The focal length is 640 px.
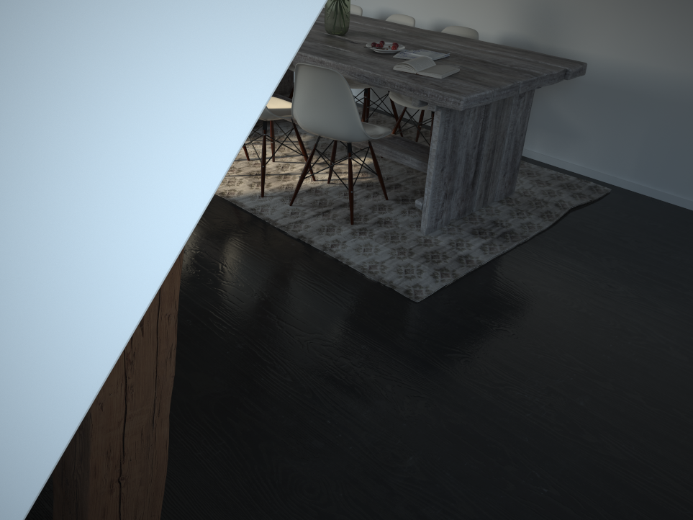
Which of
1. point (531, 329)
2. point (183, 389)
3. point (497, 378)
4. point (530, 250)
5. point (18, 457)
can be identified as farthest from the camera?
point (530, 250)

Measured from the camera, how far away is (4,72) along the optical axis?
0.22m

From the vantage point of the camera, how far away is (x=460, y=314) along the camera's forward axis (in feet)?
8.68

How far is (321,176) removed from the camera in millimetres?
3848

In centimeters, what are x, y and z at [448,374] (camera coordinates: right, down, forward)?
(37, 41, 231)

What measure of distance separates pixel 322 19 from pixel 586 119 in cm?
179

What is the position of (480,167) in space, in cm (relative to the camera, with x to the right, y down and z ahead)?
(70, -49, 337)

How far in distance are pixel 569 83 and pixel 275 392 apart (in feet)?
9.50

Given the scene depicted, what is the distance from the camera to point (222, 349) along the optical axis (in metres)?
2.36

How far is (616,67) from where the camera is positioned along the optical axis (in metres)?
3.77

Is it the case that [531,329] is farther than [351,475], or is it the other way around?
[531,329]

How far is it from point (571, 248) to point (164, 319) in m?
2.62

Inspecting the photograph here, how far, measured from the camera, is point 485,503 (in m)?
1.82

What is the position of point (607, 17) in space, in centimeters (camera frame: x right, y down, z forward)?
(151, -140, 371)

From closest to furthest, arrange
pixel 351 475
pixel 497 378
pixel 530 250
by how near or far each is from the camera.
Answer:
pixel 351 475
pixel 497 378
pixel 530 250

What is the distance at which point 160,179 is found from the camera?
0.91 ft

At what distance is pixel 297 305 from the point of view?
2635mm

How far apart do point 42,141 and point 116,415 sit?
35.0 inches

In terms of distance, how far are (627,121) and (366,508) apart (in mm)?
3017

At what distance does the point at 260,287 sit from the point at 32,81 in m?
2.54

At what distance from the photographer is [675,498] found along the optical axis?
1.87m

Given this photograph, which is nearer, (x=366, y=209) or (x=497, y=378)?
(x=497, y=378)

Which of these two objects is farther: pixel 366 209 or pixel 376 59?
pixel 366 209
